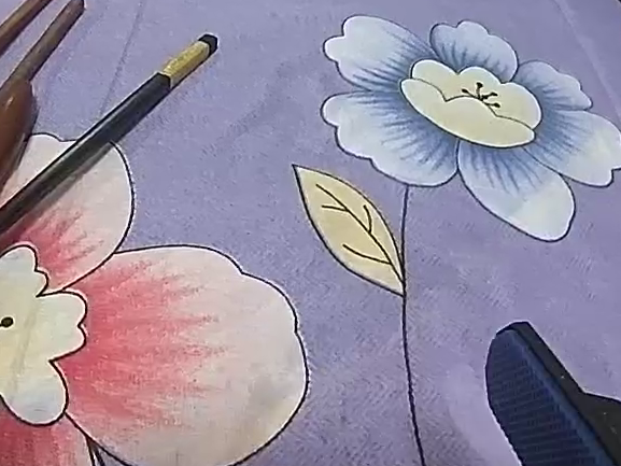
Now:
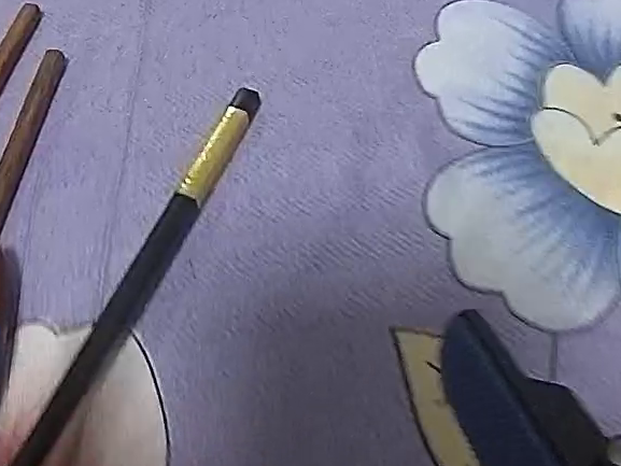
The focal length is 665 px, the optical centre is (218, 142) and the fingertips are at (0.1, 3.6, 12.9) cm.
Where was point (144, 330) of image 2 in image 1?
[124, 145]
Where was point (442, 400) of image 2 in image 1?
[328, 206]
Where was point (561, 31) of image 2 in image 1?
[430, 43]
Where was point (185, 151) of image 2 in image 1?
[164, 60]
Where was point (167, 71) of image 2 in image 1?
[155, 26]
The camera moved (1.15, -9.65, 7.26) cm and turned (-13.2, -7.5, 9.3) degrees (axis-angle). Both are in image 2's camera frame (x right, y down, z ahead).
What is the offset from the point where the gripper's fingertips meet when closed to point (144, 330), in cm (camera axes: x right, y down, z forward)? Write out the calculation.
Same point in image 1: (124, 145)
Lens distortion: small
Without the rotation = (124, 145) rotated by (13.2, 7.5, -9.3) degrees = (200, -1)
Shift in y = -1 - 330 = -331 px
Pixels from centre = -1 - 142 = -143 px
Depth = (focal length * move down - pixels from centre * move ahead) / shift = (665 * (-9.65) - (-143) * 7.26) / (-331) = (-6417.25 - (-1038.18)) / (-331) = -5379.07 / (-331) = 16.3 cm
Right of the camera: about -1.9 cm
Down from the camera: about 4.8 cm
Offset = (right, down, depth) - fingertips = (-1.9, 4.8, 16.3) - (0.1, 3.6, 12.9) = (-2.0, 1.2, 3.4) cm
Would closing now pinch that exact spot? no
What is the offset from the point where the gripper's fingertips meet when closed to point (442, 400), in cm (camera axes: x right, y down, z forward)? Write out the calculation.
Same point in image 1: (328, 206)
Lens distortion: significant, but it mostly cancels in the depth
Without the rotation = (328, 206) rotated by (13.2, 7.5, -9.3) degrees = (418, 25)
Shift in y = 25 - 400 = -375 px
Pixels from centre = 25 - 142 = -117 px
Depth = (focal length * move down - pixels from centre * move ahead) / shift = (665 * (-9.65) - (-117) * 7.26) / (-375) = (-6417.25 - (-849.42)) / (-375) = -5567.83 / (-375) = 14.8 cm
Right of the camera: about 5.6 cm
Down from the camera: about 6.4 cm
Offset = (right, down, depth) - fingertips = (5.6, 6.4, 14.8) - (0.1, 3.6, 12.9) = (5.5, 2.8, 1.9) cm
Would closing now pinch that exact spot? no
